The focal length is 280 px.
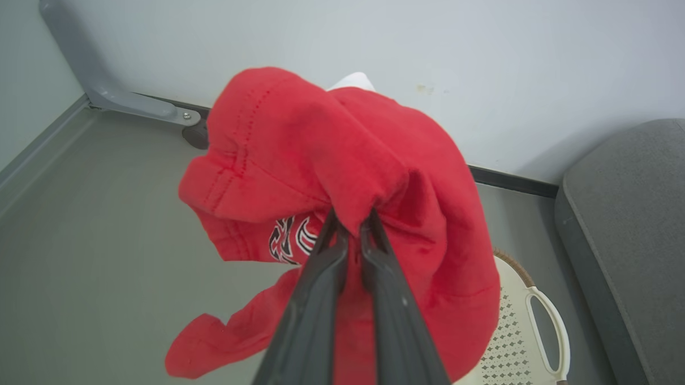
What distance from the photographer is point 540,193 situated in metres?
0.684

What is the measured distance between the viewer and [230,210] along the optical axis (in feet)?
0.392

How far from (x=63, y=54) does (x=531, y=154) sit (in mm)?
948

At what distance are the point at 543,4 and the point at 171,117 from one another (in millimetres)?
678

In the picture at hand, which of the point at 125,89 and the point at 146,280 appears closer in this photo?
the point at 146,280

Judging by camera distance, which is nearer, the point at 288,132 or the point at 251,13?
the point at 288,132

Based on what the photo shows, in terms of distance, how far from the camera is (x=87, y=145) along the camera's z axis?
559 mm

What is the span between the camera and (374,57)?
488 millimetres

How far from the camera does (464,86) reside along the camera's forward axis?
1.656ft

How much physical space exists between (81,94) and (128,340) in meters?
0.476

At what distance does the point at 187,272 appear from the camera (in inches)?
17.73

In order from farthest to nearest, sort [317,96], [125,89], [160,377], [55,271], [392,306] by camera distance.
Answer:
1. [125,89]
2. [55,271]
3. [160,377]
4. [317,96]
5. [392,306]

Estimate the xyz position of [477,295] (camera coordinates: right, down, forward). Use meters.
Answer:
(0.062, 0.047, 0.120)

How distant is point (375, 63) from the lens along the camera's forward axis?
0.493 metres

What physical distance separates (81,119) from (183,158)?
213mm

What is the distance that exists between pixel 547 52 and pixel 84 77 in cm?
82.7

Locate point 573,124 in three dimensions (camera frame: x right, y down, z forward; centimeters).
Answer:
(47.1, -13.9, 53.0)

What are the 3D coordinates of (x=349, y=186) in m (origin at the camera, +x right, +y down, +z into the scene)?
(0.003, -0.002, 0.099)

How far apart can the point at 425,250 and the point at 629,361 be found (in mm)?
577

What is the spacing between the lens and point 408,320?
61mm

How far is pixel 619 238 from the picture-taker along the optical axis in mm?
446

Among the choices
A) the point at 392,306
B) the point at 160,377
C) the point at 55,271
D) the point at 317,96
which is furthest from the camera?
the point at 55,271

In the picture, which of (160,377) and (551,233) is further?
(551,233)
